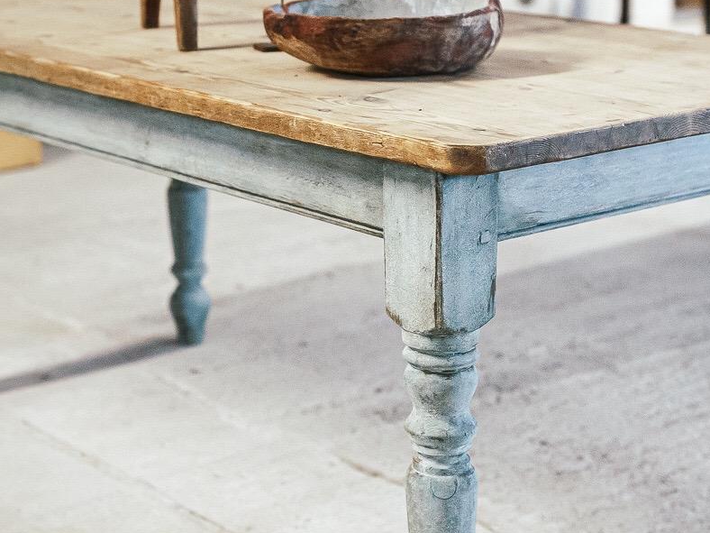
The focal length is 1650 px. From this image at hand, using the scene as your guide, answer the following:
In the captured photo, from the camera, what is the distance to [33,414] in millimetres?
3217

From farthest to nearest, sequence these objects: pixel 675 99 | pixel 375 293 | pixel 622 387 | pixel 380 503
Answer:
pixel 375 293, pixel 622 387, pixel 380 503, pixel 675 99

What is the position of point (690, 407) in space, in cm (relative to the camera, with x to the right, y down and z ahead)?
(64, 27, 315)

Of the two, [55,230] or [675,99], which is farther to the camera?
[55,230]

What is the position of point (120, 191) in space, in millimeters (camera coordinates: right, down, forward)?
(-720, -229, 5101)

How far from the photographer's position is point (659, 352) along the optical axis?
3477 millimetres

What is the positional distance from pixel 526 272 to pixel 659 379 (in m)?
0.86

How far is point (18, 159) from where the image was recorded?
5406mm

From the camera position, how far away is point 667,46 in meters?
2.46

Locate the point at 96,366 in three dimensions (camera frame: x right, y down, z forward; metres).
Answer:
(-0.54, 0.21, 3.47)

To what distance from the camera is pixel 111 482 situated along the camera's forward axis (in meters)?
2.88

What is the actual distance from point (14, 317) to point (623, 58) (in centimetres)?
192

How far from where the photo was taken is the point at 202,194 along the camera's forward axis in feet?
11.1

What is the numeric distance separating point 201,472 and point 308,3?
3.15ft

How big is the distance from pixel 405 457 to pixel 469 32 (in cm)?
101

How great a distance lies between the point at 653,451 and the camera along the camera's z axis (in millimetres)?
2949

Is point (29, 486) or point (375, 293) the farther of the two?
point (375, 293)

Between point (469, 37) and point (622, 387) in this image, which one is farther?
point (622, 387)

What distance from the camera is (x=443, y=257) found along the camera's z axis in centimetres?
186

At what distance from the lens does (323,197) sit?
2.03 meters

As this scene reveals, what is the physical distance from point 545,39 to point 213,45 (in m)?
0.51

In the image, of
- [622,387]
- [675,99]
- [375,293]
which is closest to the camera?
[675,99]

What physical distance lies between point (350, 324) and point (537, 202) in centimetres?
183
